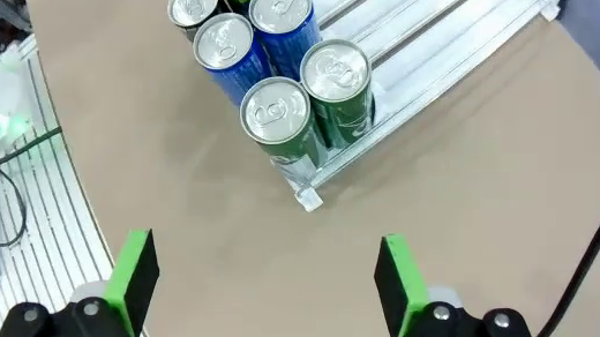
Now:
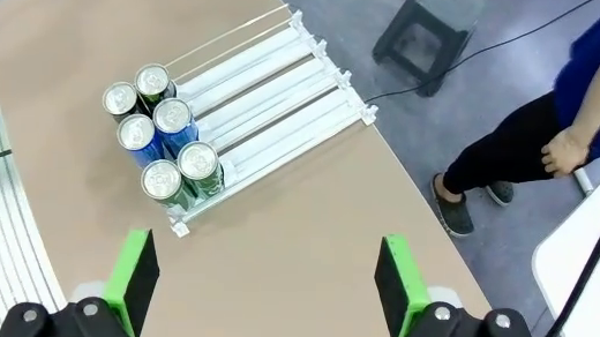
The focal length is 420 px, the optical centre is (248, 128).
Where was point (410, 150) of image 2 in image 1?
hidden
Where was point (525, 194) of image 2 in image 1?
out of view
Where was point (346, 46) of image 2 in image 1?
out of view
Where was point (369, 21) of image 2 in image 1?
out of view
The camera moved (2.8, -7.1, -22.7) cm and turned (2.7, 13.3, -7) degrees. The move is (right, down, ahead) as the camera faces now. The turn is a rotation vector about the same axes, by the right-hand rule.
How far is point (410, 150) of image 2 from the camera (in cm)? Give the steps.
Same point in image 1: hidden, so can't triangulate
Estimated depth ~ 157.3 cm
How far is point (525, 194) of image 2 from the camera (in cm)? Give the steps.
Same point in image 1: out of view, so can't triangulate
Estimated depth ~ 140.7 cm
